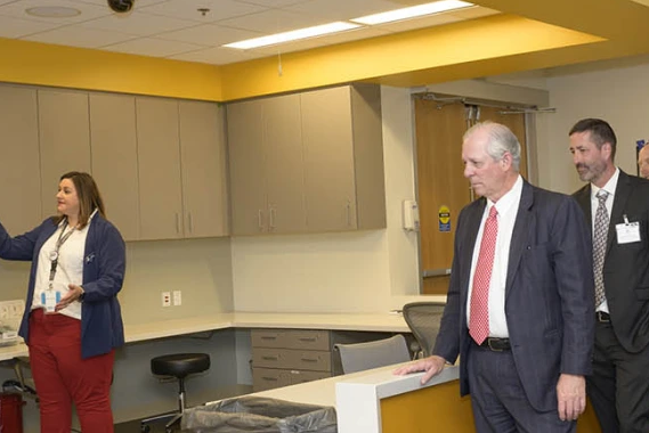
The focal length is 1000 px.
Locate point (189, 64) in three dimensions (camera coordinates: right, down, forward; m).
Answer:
(-1.12, -1.28, 8.56)

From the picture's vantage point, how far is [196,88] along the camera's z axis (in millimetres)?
8581

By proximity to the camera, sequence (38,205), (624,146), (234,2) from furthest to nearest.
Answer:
(624,146)
(38,205)
(234,2)

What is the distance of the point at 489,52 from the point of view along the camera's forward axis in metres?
7.07

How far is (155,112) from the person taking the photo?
325 inches

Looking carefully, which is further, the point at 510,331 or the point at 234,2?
the point at 234,2

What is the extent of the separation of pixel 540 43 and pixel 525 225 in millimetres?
3713

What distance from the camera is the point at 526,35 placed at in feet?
22.5

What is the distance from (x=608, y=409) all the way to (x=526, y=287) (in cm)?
128

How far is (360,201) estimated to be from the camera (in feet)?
25.8

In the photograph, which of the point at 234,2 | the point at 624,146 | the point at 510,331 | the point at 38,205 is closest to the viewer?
the point at 510,331

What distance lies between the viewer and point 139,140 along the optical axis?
26.7ft

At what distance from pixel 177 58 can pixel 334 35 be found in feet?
5.05

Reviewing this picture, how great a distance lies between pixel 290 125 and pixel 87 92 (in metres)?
1.59

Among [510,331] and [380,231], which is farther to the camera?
[380,231]

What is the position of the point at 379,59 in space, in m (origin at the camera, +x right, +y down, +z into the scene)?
(0.43, -1.21, 7.68)

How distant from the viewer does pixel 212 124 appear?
8740 millimetres

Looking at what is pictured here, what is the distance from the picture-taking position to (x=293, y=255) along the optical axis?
345 inches

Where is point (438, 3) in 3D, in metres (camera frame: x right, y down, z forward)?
(0.75, -1.40, 6.52)

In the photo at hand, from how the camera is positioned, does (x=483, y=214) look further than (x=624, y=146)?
No

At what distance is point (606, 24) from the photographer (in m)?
5.74

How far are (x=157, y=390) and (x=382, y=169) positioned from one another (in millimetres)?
2676

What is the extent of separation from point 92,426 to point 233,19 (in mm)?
2780
